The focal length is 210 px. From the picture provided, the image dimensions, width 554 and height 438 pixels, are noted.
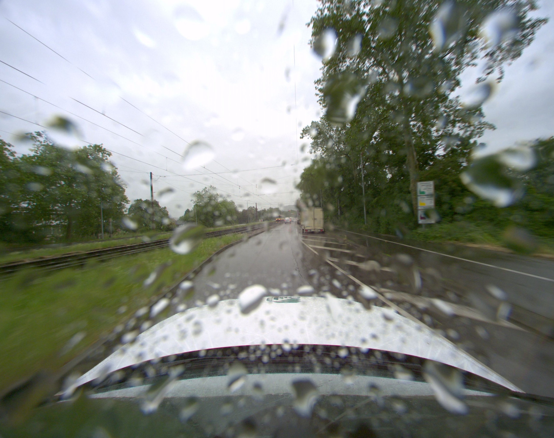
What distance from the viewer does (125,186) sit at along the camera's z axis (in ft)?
101

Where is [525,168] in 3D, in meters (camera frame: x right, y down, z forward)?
(38.13, -7.56, 32.37)

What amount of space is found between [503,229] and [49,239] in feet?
139

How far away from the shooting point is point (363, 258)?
7.47m

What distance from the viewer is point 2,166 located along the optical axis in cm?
1911

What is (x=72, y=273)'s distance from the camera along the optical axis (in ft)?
14.6

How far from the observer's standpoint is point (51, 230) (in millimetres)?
29415

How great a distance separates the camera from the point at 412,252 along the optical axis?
1142 centimetres

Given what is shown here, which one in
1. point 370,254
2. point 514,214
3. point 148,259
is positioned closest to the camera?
point 148,259

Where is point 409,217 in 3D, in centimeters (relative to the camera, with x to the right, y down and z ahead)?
(724, -4, 1164)

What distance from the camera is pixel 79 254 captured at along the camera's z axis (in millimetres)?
10196

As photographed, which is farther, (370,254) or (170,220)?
(170,220)

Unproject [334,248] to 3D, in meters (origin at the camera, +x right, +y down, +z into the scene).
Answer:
(2.62, 1.47, 10.14)

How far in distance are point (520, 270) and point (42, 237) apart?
130ft

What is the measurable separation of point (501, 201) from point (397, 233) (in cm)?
482

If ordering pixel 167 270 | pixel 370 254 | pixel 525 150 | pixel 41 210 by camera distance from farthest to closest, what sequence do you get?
pixel 525 150, pixel 41 210, pixel 370 254, pixel 167 270

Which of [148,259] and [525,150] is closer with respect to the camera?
[148,259]

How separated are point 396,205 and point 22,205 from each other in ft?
115

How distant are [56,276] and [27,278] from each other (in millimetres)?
372

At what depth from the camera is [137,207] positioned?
56.3 m

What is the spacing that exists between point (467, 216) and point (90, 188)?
122ft

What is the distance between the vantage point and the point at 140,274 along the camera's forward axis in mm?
4463
